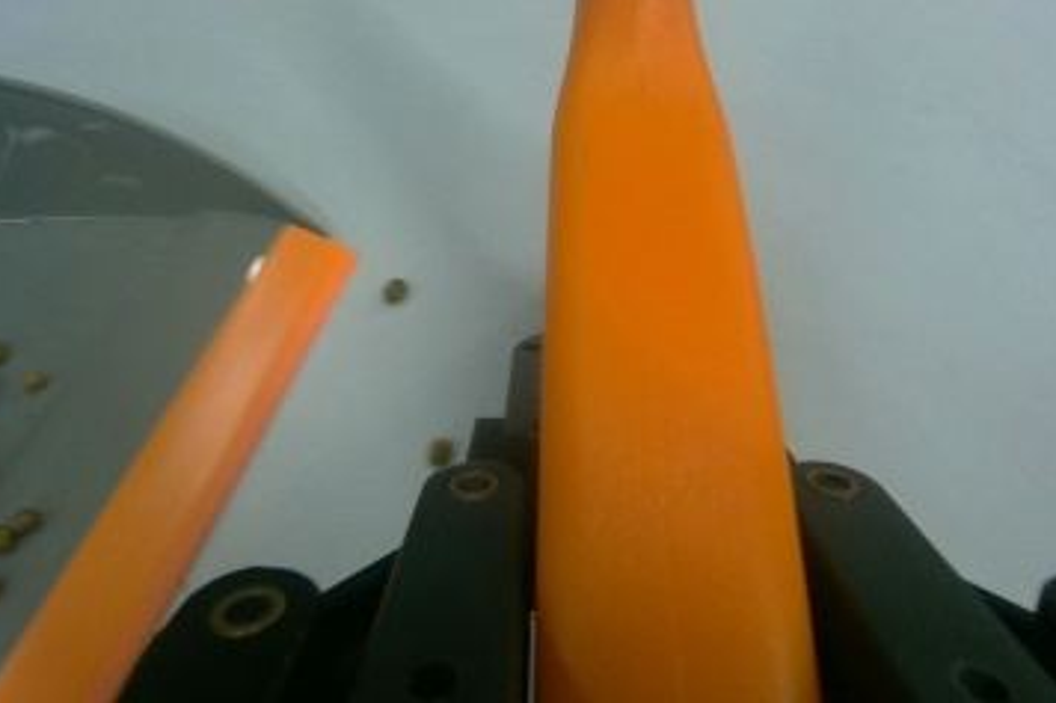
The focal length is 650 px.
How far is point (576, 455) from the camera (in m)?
0.069
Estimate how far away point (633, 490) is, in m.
0.066
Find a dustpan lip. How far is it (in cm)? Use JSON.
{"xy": [182, 467], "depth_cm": 12.5}
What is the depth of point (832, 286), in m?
0.150
